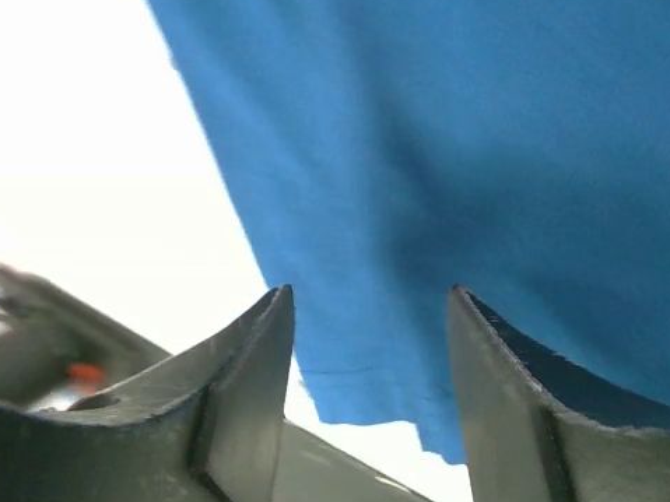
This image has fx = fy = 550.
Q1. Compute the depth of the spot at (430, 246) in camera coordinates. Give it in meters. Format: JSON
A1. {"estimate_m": 0.176}

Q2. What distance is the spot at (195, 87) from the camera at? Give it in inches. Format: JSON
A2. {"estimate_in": 8.2}

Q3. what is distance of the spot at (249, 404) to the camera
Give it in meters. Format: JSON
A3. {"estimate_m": 0.100}

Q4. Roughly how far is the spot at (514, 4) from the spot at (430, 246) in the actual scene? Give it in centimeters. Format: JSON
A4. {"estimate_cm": 7.7}

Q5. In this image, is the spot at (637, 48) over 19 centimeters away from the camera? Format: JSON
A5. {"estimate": false}

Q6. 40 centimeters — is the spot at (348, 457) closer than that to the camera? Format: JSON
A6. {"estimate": true}

